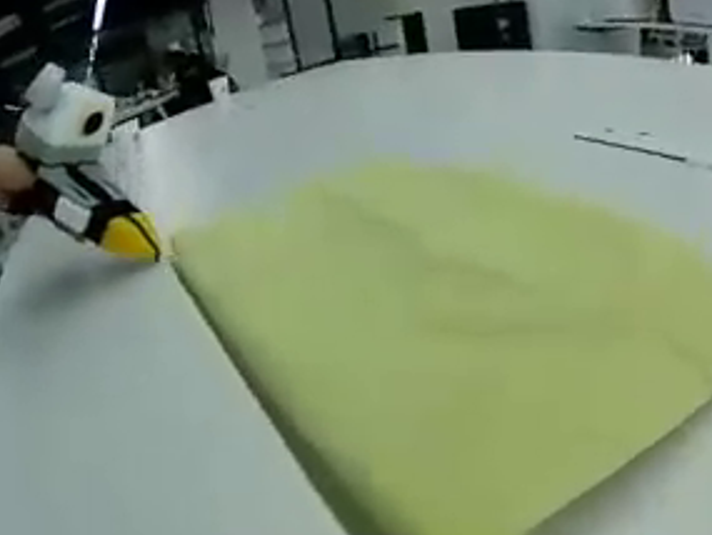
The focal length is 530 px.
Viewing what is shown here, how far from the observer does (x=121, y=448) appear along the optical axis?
208 mm

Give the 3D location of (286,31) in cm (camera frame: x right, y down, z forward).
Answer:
(-89.8, -278.4, 577.3)

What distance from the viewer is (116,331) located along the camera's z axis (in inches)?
12.28

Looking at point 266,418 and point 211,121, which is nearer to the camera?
point 266,418

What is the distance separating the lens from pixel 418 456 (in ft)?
0.521

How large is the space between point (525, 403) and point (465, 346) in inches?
1.74

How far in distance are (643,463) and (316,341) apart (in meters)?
0.149

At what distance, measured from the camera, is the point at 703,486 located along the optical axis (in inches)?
4.81

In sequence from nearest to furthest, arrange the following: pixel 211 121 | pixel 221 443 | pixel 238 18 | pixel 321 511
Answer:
pixel 321 511
pixel 221 443
pixel 211 121
pixel 238 18

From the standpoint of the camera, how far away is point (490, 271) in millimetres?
256

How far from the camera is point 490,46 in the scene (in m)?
2.566

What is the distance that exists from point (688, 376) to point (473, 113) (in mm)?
513

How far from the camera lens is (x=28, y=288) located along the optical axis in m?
0.453

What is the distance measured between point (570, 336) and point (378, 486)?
95 millimetres

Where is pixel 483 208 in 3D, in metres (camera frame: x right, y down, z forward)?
(0.079, -0.038, 0.326)

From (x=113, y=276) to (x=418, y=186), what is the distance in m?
0.253

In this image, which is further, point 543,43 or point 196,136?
point 543,43

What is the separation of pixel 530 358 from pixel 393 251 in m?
0.133

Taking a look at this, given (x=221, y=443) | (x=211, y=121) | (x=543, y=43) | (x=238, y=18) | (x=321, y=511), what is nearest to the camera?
(x=321, y=511)

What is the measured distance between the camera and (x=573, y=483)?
0.423 ft

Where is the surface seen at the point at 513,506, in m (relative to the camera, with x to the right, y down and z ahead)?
(0.041, 0.064, 0.128)

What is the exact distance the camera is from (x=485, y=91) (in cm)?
74.1

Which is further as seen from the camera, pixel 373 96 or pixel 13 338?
pixel 373 96
